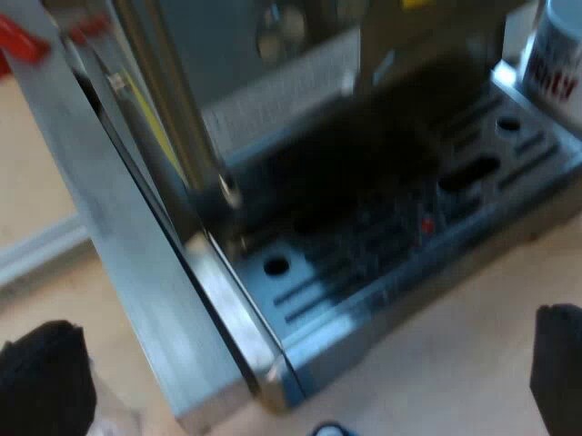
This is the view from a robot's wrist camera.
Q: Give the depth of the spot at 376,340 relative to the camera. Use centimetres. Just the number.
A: 41.7
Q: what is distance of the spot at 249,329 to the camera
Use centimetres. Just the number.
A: 37.6
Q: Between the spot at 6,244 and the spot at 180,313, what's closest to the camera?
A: spot at 180,313
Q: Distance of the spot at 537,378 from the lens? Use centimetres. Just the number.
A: 12.1
